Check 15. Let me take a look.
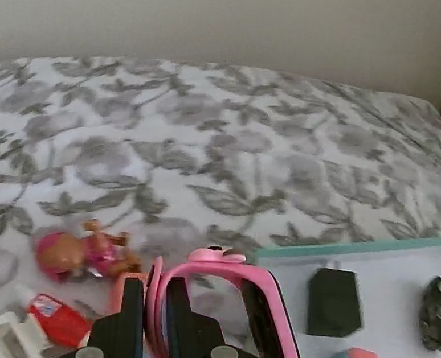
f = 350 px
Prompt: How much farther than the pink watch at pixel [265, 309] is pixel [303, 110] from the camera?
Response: Approximately 32.9 cm.

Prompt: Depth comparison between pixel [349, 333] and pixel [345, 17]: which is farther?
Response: Pixel [345, 17].

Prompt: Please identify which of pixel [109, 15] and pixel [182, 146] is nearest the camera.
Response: Pixel [182, 146].

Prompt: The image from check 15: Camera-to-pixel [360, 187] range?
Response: Approximately 37.6 cm.

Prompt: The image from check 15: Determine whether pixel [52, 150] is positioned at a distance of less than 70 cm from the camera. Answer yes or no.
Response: Yes.

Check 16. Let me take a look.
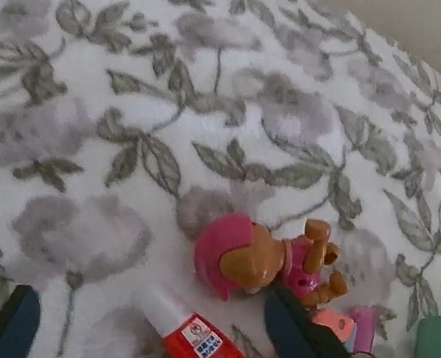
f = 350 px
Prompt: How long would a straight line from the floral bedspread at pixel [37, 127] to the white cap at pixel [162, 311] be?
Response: Approximately 11.5 cm.

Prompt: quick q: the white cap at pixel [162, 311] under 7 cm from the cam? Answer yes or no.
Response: No.

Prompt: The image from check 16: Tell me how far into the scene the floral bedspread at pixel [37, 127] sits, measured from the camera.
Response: Approximately 16.7 cm.

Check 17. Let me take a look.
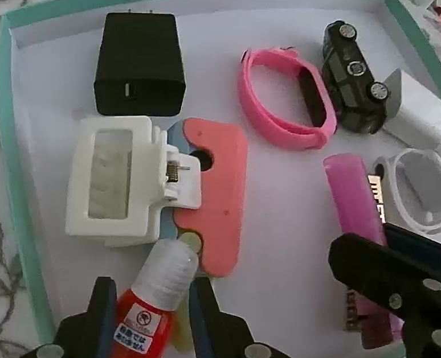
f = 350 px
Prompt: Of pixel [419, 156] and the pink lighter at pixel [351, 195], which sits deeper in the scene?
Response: Pixel [419, 156].

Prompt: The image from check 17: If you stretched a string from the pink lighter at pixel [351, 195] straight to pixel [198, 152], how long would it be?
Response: Approximately 6.9 cm.

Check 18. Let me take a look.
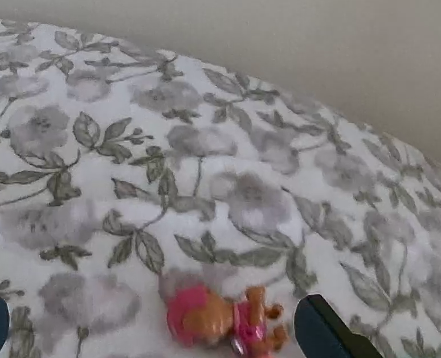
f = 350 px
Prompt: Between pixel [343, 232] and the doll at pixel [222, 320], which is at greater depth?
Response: Pixel [343, 232].

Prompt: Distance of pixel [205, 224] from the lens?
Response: Approximately 27.2 cm.

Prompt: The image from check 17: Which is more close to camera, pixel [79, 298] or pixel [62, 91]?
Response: Pixel [79, 298].

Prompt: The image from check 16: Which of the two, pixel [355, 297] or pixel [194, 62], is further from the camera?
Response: Pixel [194, 62].

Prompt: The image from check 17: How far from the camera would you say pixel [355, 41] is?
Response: Approximately 19.3 cm.

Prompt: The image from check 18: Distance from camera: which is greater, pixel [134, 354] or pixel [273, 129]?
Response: Pixel [273, 129].

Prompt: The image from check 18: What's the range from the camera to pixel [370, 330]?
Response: Approximately 25.3 cm.

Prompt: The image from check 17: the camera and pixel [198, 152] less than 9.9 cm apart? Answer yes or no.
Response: No.

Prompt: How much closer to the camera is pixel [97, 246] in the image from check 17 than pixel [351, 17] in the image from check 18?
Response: 22.9 cm.

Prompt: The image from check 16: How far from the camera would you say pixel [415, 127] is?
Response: Approximately 29.0 cm.

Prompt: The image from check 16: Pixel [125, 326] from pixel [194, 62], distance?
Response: Approximately 17.2 cm.

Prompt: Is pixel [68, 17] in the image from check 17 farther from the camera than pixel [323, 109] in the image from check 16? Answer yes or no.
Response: No.

